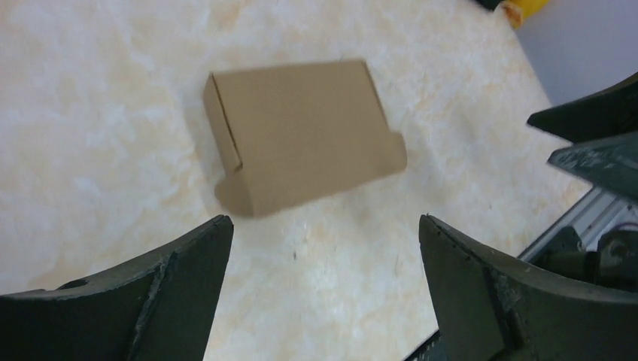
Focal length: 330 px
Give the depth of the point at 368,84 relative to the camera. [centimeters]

36.9 centimeters

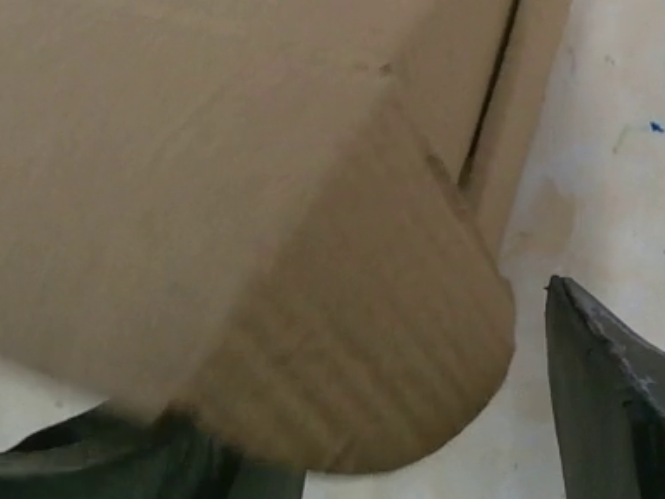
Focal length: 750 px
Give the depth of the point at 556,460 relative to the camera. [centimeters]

18.3 centimeters

